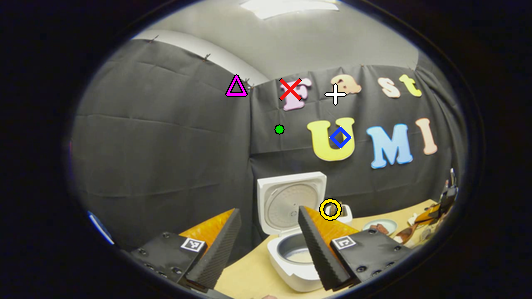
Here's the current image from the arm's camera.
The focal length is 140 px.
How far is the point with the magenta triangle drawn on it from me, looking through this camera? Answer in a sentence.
The point with the magenta triangle drawn on it lies at roughly 121 centimeters from the camera.
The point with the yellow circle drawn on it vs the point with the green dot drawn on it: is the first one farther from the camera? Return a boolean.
False
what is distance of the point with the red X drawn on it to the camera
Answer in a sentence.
The depth of the point with the red X drawn on it is 113 centimeters.
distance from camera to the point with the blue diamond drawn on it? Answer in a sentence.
Seen from the camera, the point with the blue diamond drawn on it lies at a depth of 83 centimeters.
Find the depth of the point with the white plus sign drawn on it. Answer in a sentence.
Relative to the camera, the point with the white plus sign drawn on it sits at a depth of 88 centimeters.
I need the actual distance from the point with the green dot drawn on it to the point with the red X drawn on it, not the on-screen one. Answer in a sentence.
As the crow flies, the point with the green dot drawn on it to the point with the red X drawn on it is 48 centimeters.
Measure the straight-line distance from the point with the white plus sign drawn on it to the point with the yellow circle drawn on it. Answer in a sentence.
The point with the white plus sign drawn on it and the point with the yellow circle drawn on it are 95 centimeters apart.
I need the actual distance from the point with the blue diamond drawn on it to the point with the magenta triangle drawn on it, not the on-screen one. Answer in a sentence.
The 3D distance between the point with the blue diamond drawn on it and the point with the magenta triangle drawn on it comes to 114 centimeters.
